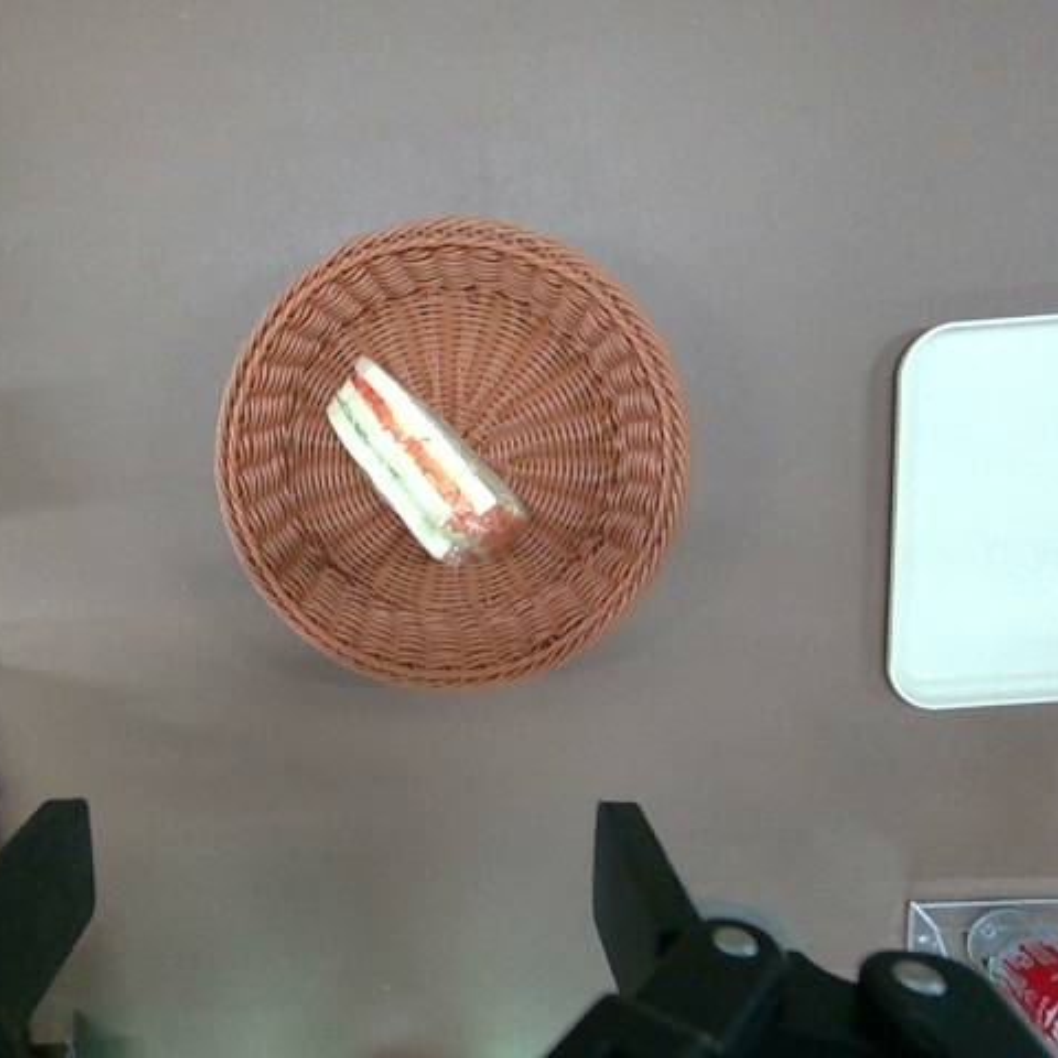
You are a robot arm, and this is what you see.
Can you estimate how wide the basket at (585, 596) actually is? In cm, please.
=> around 29.2 cm
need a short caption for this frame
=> Wrapped sandwich in a round wicker basket
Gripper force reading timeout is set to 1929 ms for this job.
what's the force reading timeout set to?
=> 1929 ms
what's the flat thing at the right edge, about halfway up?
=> a white tray with rounded corners
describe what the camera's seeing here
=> A wrapped sandwich sits in a round brown wicker basket on a grey surface, with a white tray to the right, part of a clear container holding a red-labelled item at lower right, and black gripper parts along the bottom.
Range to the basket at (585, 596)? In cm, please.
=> around 56.5 cm
